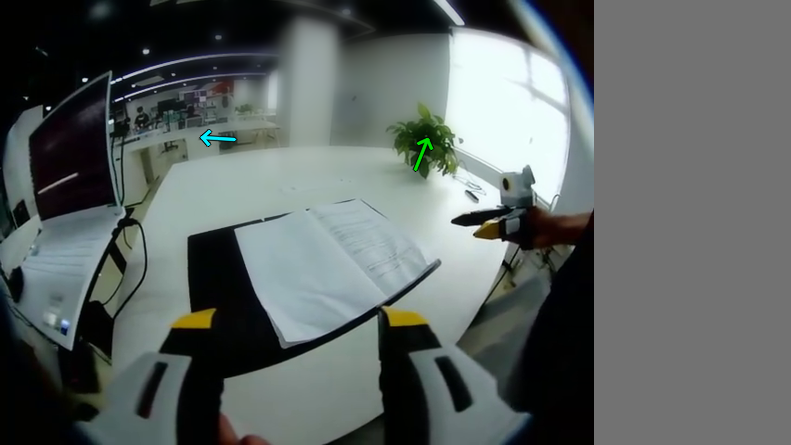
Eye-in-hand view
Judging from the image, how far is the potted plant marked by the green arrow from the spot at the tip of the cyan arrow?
220.2 cm
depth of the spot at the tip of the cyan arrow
193.3 cm
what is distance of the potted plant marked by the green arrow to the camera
73.0 cm
